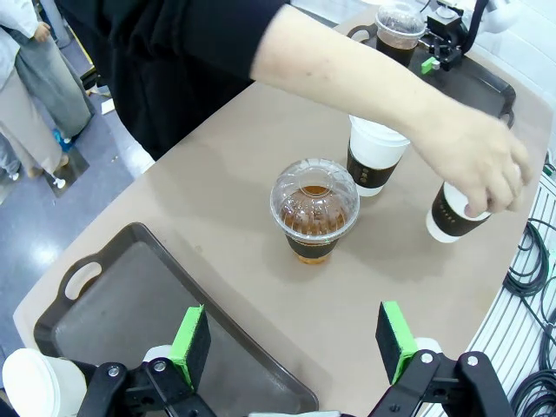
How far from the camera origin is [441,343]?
1.242ft

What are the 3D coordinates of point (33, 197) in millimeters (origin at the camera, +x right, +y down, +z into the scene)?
(-1550, -99, 1573)

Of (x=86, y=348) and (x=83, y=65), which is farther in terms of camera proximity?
(x=83, y=65)

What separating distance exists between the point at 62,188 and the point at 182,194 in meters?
1.564

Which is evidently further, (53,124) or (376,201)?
(53,124)

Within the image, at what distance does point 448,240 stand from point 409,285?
0.282ft

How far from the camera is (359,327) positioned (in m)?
0.402

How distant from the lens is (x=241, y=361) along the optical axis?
1.280 feet

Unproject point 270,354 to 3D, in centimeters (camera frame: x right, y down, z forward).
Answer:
(-1.0, 19.0, 39.4)

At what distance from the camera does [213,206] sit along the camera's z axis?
495 millimetres

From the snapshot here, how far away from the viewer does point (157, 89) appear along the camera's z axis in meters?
0.490

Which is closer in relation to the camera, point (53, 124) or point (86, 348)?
point (86, 348)

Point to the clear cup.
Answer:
[313,208]

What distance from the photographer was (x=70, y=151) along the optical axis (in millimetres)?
1690

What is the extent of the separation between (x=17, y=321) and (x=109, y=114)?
1.748 m

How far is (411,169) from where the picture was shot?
1.640 feet

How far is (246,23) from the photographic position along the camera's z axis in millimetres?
245

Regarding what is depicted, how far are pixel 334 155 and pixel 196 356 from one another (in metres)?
0.453
